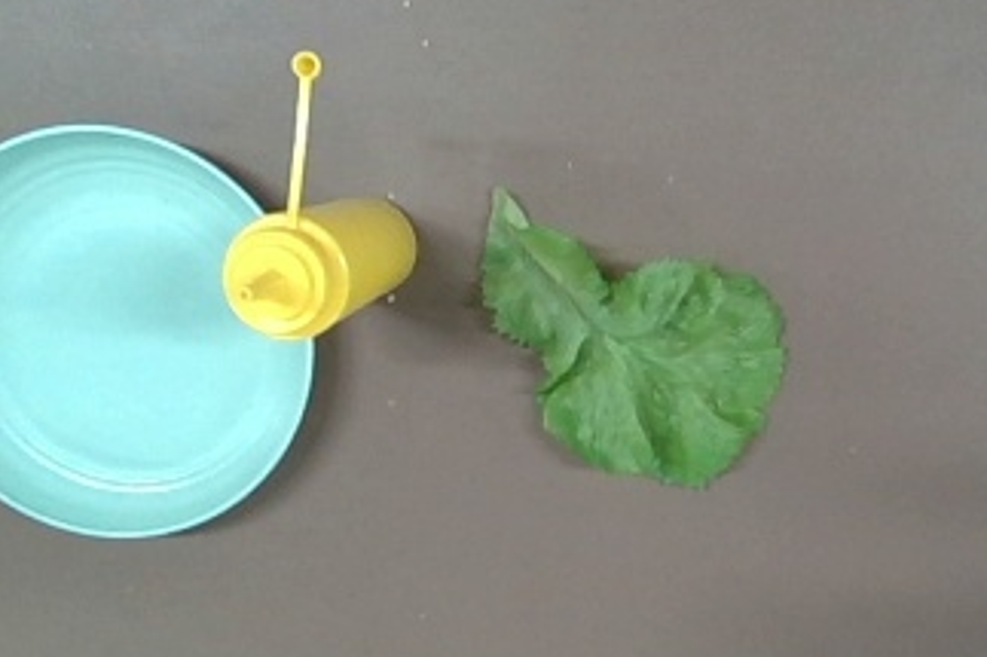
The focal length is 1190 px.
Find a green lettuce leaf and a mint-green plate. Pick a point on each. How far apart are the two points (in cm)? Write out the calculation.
Green lettuce leaf: pixel (664, 356), depth ≈ 57.6 cm
Mint-green plate: pixel (87, 371), depth ≈ 58.2 cm
Offset in the image plane ≈ 28.5 cm
Depth offset = 58.2 − 57.6 = 0.6 cm
Straight-line distance = √(offset in the image plane² + depth offset²) = √(28.5² + 0.6²) = 28.5 cm
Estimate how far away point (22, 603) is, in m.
0.614
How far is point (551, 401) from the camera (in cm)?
57.6
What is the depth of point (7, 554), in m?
0.609
